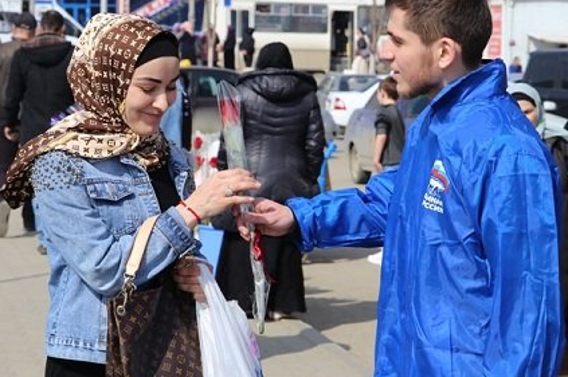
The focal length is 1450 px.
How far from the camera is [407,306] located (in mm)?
3382

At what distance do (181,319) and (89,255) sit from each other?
0.35 m

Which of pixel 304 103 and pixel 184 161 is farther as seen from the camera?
pixel 304 103

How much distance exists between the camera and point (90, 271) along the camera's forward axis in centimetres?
351

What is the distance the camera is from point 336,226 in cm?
385

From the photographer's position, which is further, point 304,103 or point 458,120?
point 304,103

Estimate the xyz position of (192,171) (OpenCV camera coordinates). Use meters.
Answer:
(-0.25, -0.05, 3.92)

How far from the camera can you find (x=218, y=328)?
12.1 ft

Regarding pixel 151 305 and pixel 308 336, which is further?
pixel 308 336

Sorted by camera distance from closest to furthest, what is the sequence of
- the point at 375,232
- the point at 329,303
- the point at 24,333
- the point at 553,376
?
1. the point at 553,376
2. the point at 375,232
3. the point at 24,333
4. the point at 329,303

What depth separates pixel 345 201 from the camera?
3867 millimetres

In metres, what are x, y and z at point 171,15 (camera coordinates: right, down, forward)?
(-5.66, -8.69, 72.85)

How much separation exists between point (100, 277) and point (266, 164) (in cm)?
617

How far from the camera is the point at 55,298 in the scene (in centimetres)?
369

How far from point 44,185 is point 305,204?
711 mm

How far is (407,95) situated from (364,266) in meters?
9.15

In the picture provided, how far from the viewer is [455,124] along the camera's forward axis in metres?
3.28

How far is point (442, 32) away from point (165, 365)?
111 cm

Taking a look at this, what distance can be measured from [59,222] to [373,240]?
866 millimetres

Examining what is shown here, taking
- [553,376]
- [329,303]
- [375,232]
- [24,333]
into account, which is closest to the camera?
[553,376]

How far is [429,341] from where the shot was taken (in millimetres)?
3298

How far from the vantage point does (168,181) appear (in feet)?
12.5

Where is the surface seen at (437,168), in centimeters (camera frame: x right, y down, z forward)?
(35, -5, 329)
